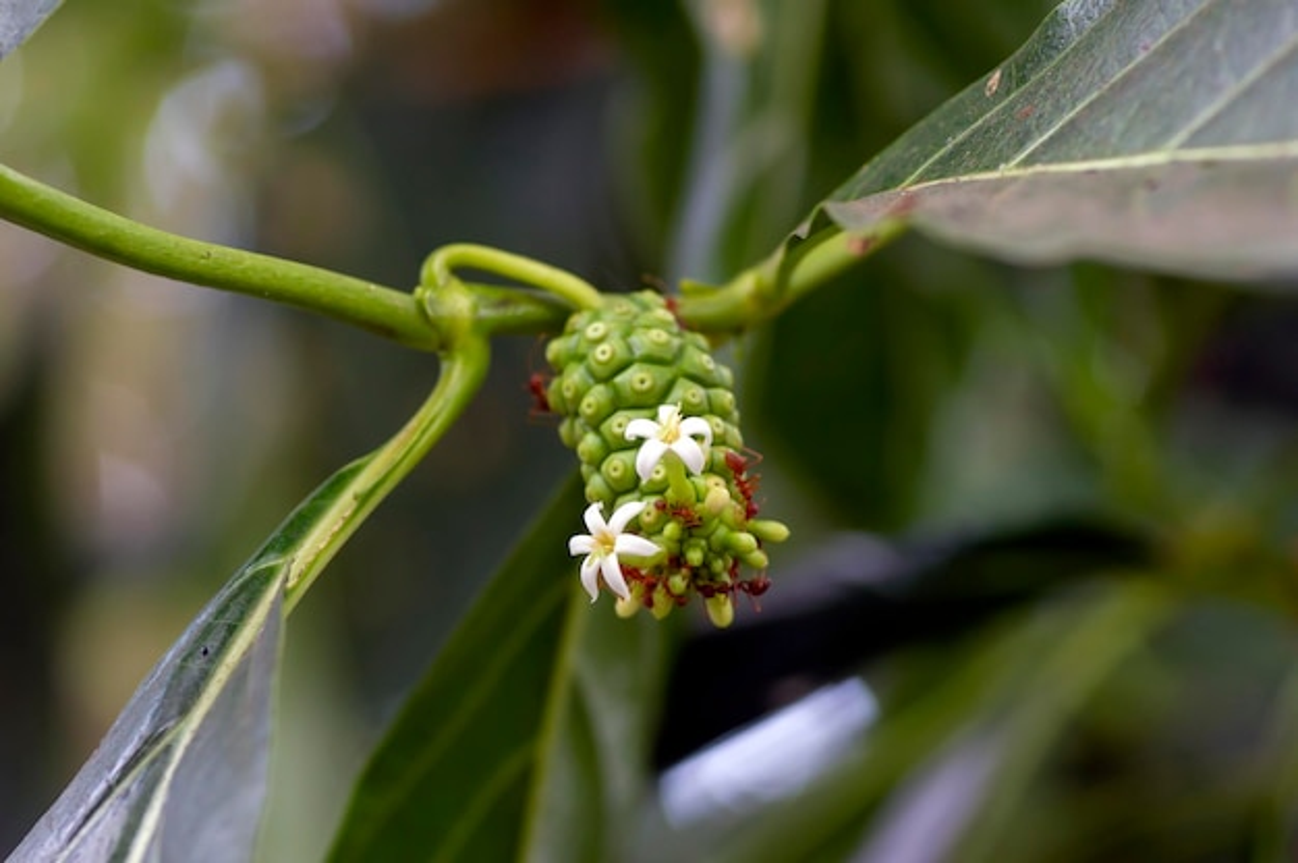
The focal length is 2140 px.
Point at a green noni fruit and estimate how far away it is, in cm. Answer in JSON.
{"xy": [658, 461], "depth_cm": 25.0}
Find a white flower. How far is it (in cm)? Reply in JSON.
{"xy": [608, 548], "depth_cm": 24.9}
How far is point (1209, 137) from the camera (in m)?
0.21
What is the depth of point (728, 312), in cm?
27.5
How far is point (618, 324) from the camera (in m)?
0.26
